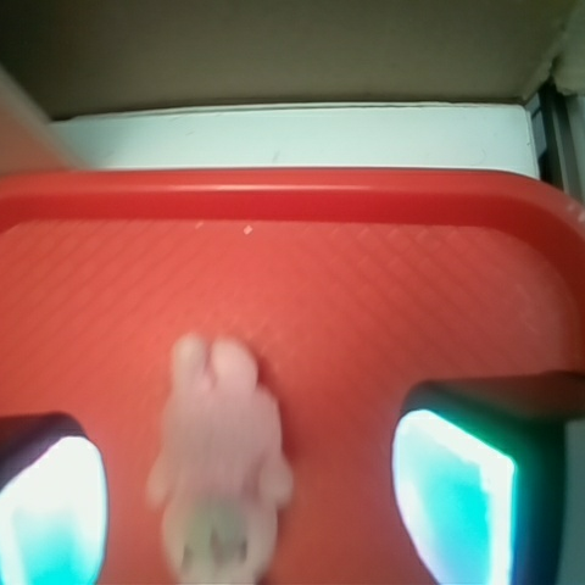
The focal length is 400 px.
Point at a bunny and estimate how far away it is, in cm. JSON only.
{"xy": [219, 472], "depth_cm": 12.1}
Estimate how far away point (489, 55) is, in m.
0.155
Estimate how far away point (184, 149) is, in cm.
18.5
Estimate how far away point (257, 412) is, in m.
0.128
